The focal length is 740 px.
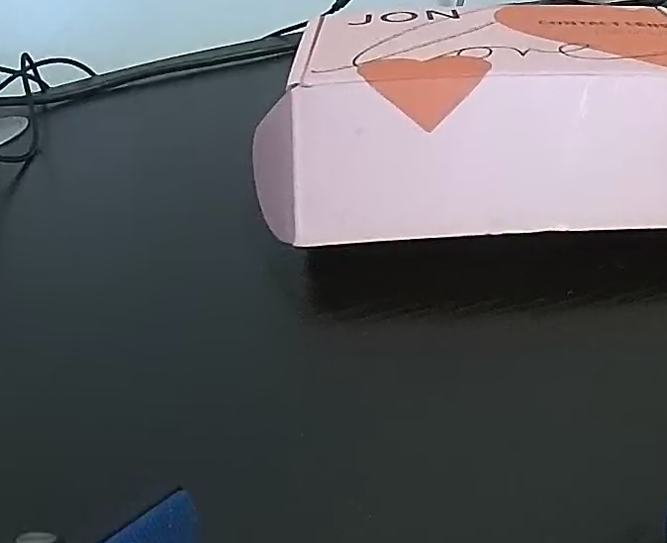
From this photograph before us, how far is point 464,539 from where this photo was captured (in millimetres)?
161

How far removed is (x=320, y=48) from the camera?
28.9 cm

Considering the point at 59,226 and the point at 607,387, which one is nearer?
the point at 607,387

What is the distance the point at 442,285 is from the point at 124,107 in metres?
0.29

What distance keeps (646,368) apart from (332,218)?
4.42 inches

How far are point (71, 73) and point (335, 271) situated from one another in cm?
37.2

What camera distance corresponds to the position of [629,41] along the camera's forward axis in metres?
0.28

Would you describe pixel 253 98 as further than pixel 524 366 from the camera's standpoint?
Yes

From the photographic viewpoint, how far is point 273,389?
0.700ft

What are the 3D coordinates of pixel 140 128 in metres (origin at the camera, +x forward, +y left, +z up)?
(0.417, 0.113, 0.083)

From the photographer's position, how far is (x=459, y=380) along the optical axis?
208mm

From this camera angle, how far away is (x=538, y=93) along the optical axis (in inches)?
9.58

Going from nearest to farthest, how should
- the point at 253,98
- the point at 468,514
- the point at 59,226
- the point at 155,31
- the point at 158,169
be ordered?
the point at 468,514 → the point at 59,226 → the point at 158,169 → the point at 253,98 → the point at 155,31

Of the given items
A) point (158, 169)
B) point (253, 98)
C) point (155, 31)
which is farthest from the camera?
point (155, 31)

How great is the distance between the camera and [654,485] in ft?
0.54

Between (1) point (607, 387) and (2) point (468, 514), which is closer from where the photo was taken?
(2) point (468, 514)

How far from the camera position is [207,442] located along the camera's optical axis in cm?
19.8

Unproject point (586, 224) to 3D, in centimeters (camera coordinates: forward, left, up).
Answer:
(24.0, -8.5, 1.7)

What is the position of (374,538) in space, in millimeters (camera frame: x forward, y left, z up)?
(164, -9, -62)

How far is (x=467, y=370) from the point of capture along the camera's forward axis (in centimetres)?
21.2

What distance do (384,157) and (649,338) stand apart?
0.345ft

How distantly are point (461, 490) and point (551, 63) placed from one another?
159 millimetres

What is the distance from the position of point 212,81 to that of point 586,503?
388 millimetres
